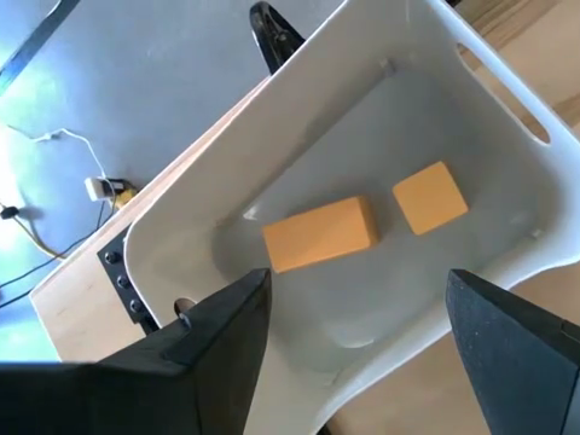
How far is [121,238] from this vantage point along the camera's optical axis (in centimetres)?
30.5

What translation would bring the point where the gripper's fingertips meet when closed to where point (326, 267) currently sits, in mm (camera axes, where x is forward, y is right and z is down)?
(144, 3, 12)

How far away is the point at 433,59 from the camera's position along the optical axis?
204 millimetres

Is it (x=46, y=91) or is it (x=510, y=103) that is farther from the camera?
(x=46, y=91)

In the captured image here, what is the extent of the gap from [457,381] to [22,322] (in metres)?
2.016

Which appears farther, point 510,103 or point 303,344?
point 303,344

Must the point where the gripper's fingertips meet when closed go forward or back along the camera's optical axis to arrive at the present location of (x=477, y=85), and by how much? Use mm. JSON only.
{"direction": "forward", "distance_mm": 72}

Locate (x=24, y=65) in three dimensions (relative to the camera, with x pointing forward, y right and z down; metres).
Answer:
(1.709, -1.075, -0.619)

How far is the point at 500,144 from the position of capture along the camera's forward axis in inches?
8.10

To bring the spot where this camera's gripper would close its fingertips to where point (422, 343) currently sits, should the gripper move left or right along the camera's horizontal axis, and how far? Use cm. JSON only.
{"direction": "right", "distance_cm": 4.2}

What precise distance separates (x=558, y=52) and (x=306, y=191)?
0.535 ft

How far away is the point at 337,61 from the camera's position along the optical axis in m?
0.196

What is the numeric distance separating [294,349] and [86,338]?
190 mm

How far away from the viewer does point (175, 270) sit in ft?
0.787

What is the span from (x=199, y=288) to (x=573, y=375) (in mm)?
217

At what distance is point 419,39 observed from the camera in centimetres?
19.2

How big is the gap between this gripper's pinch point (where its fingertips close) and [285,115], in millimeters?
129

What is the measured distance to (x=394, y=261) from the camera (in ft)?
0.772

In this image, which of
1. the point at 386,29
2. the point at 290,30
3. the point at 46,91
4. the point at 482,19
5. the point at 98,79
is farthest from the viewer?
the point at 46,91

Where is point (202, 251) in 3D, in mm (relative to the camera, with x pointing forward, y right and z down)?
(264, -57, 23)

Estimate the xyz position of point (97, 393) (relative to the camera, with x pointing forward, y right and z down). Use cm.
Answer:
(3.7, -1.8, 1.6)

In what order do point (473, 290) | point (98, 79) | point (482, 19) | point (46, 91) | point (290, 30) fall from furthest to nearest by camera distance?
point (46, 91) > point (98, 79) > point (290, 30) > point (482, 19) > point (473, 290)

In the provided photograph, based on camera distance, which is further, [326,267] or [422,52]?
[326,267]

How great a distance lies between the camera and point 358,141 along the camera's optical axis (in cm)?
24.2

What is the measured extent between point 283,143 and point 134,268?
0.107 m

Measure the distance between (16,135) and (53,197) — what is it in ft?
1.116

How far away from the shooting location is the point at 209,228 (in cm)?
26.5
